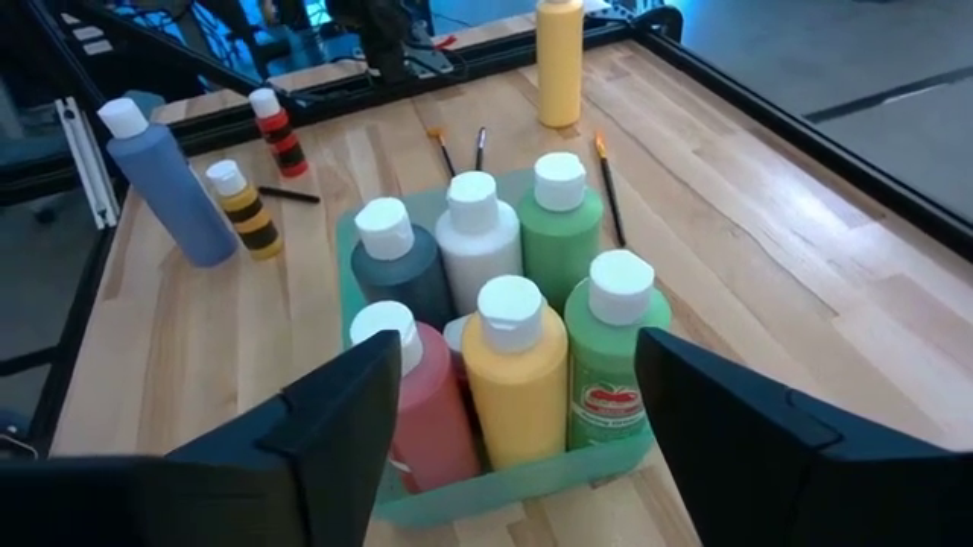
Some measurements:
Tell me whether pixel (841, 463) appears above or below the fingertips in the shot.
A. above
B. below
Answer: B
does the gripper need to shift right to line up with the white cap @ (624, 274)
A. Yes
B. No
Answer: A
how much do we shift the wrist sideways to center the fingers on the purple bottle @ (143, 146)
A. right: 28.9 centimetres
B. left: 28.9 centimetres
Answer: B
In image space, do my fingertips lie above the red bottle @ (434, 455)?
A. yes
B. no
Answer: A
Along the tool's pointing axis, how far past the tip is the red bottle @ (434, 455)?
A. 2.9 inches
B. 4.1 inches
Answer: B
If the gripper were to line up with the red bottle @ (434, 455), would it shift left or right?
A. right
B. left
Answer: B
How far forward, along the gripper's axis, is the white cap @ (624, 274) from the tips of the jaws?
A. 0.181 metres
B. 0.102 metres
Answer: B
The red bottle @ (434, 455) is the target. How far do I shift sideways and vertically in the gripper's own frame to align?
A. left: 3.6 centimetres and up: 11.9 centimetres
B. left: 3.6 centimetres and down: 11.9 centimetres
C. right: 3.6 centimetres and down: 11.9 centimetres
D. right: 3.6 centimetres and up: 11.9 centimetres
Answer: B
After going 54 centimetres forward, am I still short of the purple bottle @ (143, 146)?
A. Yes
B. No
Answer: B
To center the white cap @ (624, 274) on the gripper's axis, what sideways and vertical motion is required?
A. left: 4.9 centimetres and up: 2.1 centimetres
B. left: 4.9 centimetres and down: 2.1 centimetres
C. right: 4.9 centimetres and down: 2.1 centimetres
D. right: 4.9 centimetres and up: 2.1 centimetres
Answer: C
